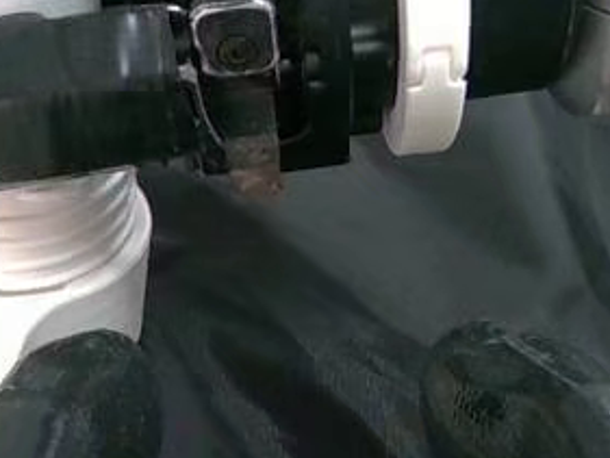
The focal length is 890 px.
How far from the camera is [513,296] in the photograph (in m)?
0.255

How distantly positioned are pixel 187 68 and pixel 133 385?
51 millimetres

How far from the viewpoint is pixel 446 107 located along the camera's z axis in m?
0.139

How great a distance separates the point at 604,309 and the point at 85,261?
6.50 inches

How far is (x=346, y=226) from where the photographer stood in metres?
0.265

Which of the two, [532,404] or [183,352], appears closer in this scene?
[532,404]

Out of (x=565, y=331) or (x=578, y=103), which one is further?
(x=565, y=331)

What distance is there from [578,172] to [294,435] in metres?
0.151

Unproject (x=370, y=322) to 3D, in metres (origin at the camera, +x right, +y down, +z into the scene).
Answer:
(0.017, 0.025, 0.238)

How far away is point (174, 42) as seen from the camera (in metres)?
0.125

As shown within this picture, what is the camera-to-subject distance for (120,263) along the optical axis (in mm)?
164

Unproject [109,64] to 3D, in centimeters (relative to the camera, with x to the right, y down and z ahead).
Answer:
(-2.7, -2.2, 12.1)

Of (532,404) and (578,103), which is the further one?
(578,103)

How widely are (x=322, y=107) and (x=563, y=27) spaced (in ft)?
0.130

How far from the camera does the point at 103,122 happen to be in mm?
123

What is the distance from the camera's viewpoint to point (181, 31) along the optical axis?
12.6 centimetres

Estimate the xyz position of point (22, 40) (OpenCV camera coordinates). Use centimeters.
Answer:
(-3.9, -2.6, 12.0)

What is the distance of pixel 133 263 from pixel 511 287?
12.8cm

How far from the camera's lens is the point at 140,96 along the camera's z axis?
0.401ft

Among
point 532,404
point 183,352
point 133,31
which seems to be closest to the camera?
point 532,404

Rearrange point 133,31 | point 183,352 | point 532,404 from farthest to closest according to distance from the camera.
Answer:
point 183,352
point 133,31
point 532,404

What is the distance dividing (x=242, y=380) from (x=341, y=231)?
65 mm

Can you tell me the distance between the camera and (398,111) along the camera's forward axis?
142 mm
